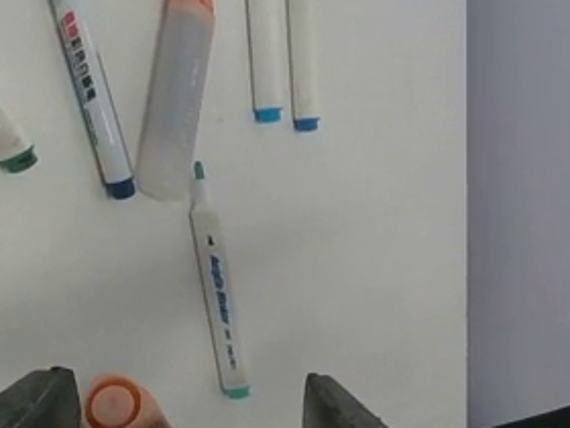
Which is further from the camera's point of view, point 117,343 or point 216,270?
point 216,270

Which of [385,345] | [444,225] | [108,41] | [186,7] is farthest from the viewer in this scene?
[444,225]

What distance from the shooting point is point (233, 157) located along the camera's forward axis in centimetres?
37.2

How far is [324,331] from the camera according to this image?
1.513 ft

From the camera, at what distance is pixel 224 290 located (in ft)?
1.155

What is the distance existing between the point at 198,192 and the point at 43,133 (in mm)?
89

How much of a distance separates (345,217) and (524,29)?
13.27 inches

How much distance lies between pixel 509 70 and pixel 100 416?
0.672 meters

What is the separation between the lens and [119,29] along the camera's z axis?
300 mm

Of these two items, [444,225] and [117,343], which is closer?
[117,343]

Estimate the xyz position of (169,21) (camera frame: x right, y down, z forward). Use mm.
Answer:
(-46, -75, 320)

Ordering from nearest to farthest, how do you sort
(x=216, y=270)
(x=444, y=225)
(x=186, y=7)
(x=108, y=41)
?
(x=108, y=41), (x=186, y=7), (x=216, y=270), (x=444, y=225)

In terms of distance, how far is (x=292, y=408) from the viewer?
428 mm

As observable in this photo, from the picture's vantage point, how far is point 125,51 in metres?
0.303

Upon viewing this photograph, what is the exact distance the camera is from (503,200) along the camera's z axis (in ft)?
2.470

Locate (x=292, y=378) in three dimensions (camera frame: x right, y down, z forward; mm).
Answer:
(4, 89, 427)

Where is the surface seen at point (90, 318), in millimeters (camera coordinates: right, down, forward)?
(-71, 38, 285)

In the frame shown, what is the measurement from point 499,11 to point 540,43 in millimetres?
46

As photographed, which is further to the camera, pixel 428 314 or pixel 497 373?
pixel 497 373

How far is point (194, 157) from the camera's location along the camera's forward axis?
34.5 centimetres

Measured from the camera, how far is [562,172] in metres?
0.725

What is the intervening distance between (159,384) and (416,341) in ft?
1.066

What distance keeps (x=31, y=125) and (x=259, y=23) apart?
0.155m
